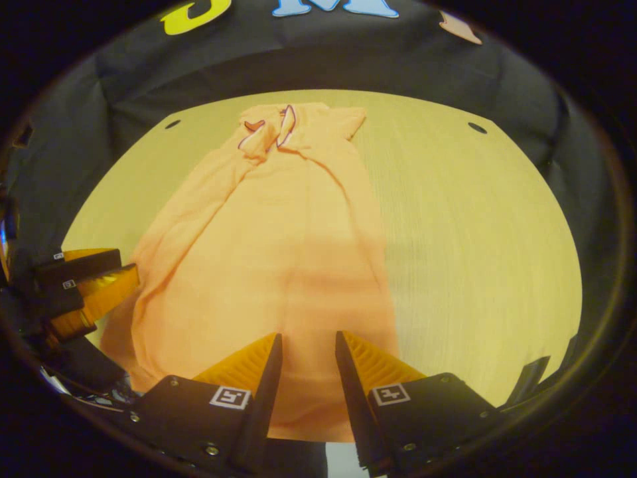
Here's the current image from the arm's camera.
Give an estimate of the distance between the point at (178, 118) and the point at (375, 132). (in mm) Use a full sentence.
The distance from the point at (178, 118) to the point at (375, 132) is 617 mm.
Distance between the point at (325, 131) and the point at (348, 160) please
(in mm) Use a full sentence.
Going straight from the point at (325, 131) to the point at (348, 160) covers 90 mm.
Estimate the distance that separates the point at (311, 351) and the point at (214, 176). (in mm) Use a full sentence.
The distance separating the point at (311, 351) and the point at (214, 176) is roughly 262 mm.
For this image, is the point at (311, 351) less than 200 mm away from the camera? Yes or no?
Yes
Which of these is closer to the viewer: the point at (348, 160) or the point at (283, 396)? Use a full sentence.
Of the point at (348, 160) and the point at (283, 396), nearest the camera position is the point at (283, 396).
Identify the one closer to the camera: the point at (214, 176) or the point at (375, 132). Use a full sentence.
Of the point at (214, 176) and the point at (375, 132), the lower depth value goes to the point at (214, 176).
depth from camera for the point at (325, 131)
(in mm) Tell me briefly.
The depth at the point at (325, 131) is 297 mm.
